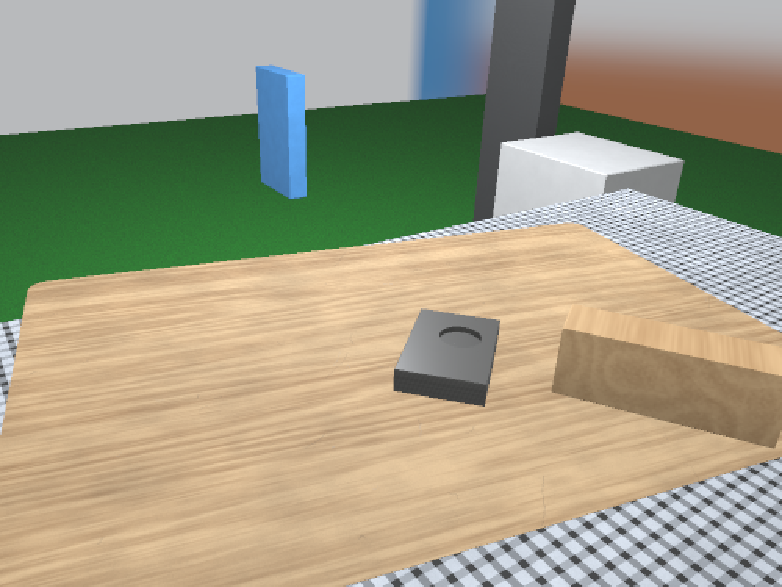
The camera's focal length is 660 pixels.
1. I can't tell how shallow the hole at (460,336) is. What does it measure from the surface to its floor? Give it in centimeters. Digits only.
0.5
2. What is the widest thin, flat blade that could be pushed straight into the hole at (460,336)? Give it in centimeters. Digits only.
3.1
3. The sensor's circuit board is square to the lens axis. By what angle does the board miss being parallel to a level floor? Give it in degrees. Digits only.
64
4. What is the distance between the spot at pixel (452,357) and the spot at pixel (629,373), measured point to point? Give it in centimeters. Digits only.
11.6
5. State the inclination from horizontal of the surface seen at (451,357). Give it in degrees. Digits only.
0
